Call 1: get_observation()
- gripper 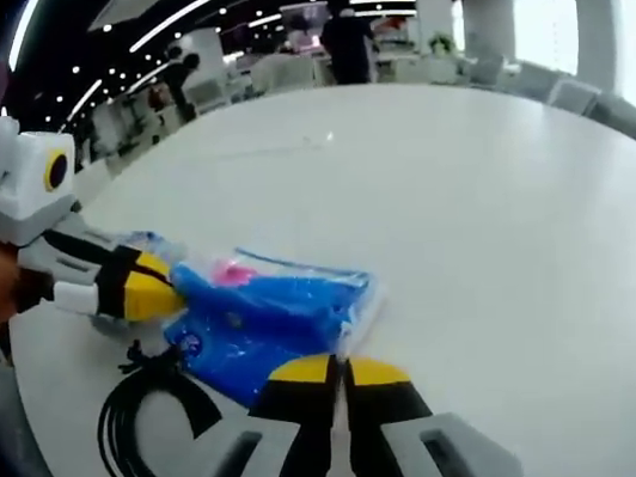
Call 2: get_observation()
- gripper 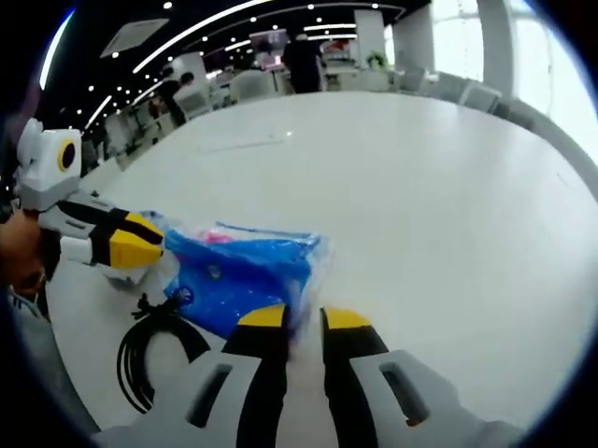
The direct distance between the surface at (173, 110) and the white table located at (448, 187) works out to three hundred seventy-three centimetres.
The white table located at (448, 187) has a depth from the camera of twenty centimetres.
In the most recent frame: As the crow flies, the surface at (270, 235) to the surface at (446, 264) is seventeen centimetres.
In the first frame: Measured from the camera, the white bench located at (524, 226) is seventeen centimetres away.
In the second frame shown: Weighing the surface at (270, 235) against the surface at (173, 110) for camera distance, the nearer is the surface at (270, 235).
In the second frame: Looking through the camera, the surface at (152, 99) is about two hundred ninety-two centimetres away.
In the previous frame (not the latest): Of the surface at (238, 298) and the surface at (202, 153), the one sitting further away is the surface at (202, 153).
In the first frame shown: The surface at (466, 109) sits forty-five centimetres from the camera.
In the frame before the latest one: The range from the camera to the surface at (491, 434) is eight centimetres.
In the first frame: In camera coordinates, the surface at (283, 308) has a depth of thirteen centimetres.
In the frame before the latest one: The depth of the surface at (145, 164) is sixty centimetres.
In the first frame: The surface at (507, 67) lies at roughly one hundred forty-four centimetres from the camera.
